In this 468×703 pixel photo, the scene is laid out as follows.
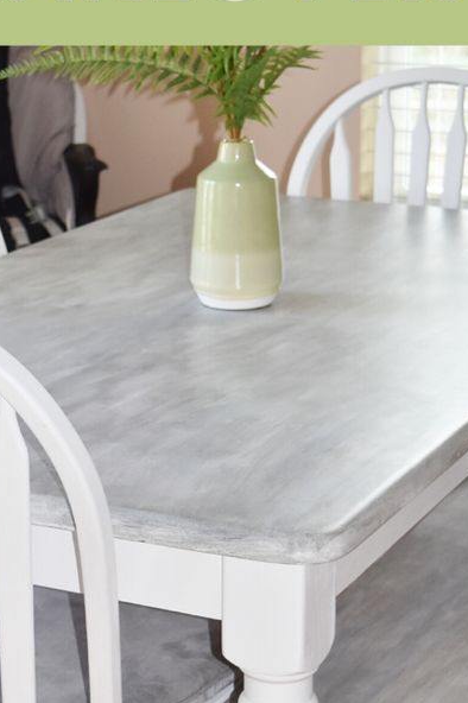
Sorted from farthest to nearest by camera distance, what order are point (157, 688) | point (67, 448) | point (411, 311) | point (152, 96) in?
point (152, 96) → point (411, 311) → point (157, 688) → point (67, 448)

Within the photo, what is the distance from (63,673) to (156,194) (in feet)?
8.68

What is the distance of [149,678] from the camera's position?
160 centimetres

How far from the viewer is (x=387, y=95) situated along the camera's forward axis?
8.92 ft

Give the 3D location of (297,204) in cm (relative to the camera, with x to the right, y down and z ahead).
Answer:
(11, -25, 264)

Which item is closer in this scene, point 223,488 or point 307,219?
point 223,488

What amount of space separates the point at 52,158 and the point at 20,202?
0.42ft

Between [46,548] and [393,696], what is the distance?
416mm

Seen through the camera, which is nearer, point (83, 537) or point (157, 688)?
point (83, 537)

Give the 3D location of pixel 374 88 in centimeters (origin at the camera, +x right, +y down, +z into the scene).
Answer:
(24, -45, 269)

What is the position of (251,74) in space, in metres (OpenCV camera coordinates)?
(0.02, -0.33, 1.86)

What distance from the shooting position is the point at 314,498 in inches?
54.9

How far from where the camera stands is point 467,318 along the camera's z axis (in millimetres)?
1943

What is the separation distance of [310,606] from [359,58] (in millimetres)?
2586

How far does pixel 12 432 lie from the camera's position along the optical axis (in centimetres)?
130

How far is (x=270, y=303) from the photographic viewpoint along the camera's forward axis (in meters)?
2.03

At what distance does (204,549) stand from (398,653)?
444mm

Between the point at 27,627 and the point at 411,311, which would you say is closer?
the point at 27,627

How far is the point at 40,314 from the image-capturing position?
2.00m

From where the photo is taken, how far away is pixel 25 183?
146 inches

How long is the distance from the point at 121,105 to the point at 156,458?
2.72 m

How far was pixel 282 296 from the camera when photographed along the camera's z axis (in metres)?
2.08

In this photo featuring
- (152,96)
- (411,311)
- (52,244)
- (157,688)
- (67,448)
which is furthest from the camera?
(152,96)
